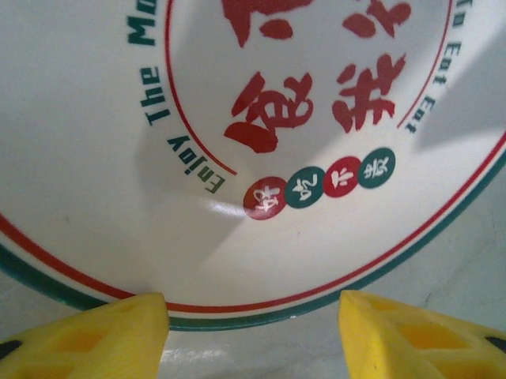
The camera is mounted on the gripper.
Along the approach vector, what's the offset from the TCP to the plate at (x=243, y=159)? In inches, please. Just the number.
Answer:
1.0
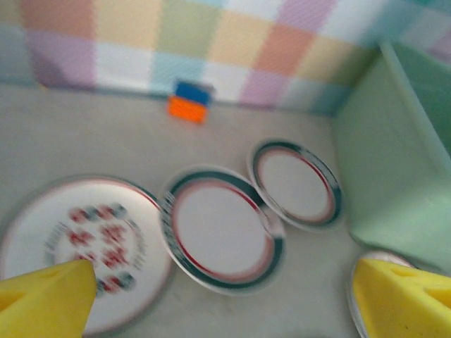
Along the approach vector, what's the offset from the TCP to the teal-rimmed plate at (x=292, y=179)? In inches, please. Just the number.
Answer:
14.0
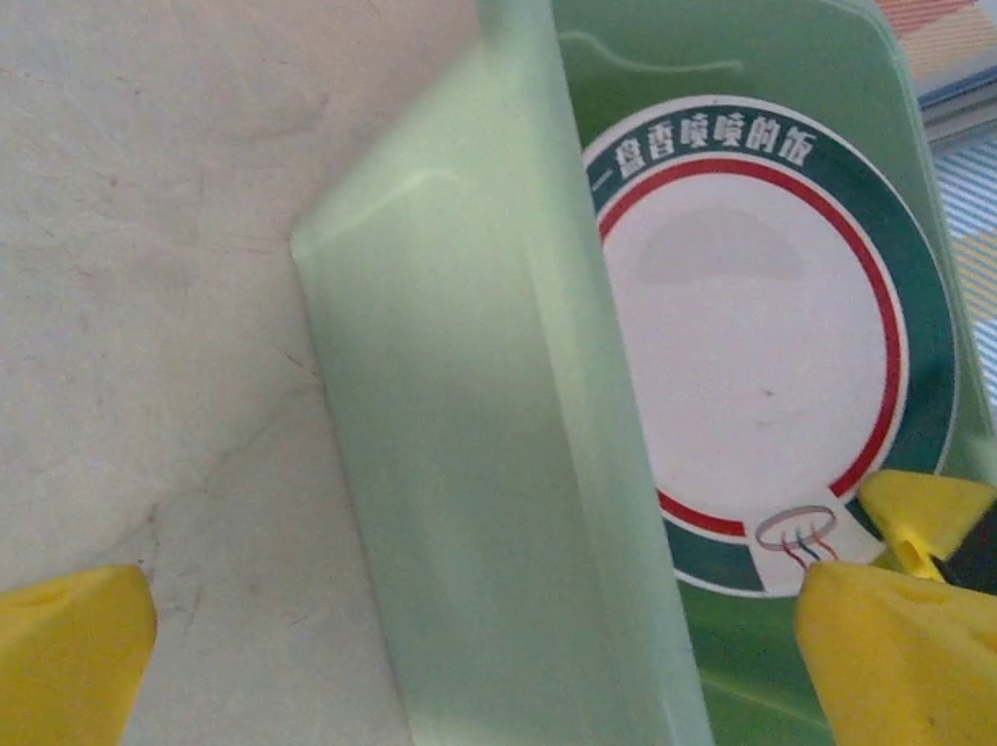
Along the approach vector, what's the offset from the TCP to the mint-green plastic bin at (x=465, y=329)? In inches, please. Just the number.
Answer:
4.3
